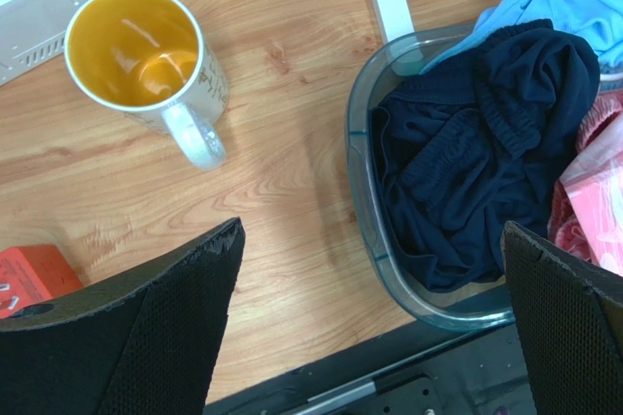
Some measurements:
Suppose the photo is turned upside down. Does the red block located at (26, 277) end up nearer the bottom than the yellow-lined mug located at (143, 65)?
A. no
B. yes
A

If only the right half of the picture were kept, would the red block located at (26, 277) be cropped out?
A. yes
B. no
A

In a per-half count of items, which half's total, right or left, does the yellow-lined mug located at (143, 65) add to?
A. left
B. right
A

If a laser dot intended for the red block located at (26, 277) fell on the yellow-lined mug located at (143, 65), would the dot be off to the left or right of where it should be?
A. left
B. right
B

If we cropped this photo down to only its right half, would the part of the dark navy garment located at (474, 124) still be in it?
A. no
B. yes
B

